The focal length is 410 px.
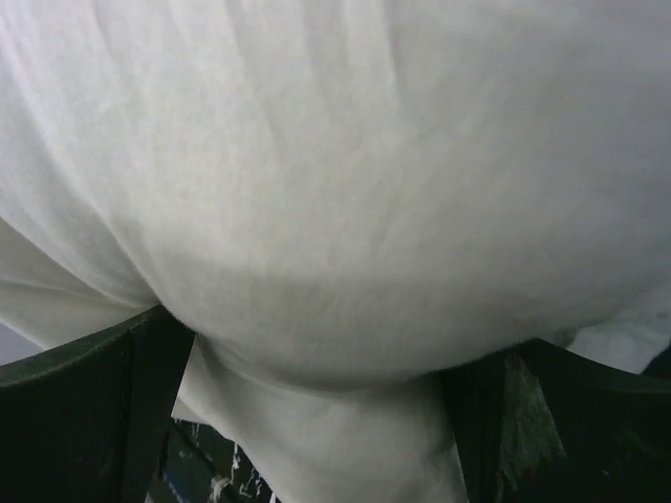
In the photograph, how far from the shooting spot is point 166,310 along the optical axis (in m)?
0.13

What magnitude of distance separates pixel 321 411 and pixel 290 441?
14 millimetres

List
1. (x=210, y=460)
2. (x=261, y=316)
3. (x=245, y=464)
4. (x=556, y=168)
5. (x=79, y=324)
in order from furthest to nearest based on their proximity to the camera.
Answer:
1. (x=210, y=460)
2. (x=245, y=464)
3. (x=79, y=324)
4. (x=261, y=316)
5. (x=556, y=168)

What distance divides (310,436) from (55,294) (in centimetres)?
10.5

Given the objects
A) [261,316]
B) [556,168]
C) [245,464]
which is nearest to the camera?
[556,168]

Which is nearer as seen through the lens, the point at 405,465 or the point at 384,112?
the point at 384,112

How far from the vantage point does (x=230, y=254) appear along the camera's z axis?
10.5 cm

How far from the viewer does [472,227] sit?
93 mm

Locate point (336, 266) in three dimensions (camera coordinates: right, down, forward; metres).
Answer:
(0.000, 0.003, 0.099)

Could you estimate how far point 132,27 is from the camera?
3.96 inches

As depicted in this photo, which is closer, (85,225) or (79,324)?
(85,225)

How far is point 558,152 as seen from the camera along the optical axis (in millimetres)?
88

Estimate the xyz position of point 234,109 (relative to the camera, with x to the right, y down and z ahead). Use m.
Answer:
(-0.024, -0.035, 0.098)

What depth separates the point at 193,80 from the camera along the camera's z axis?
0.328 feet

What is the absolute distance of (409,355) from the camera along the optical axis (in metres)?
0.11

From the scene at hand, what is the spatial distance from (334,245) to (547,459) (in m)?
0.06

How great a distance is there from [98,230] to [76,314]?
0.05 meters

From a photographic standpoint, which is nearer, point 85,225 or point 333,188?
point 333,188

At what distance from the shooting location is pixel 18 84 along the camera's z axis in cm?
11.1

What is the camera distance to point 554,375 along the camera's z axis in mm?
74

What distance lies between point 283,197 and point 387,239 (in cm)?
2.7

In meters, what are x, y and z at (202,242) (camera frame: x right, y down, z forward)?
(-0.035, -0.003, 0.107)

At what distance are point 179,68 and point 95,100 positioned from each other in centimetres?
2.6
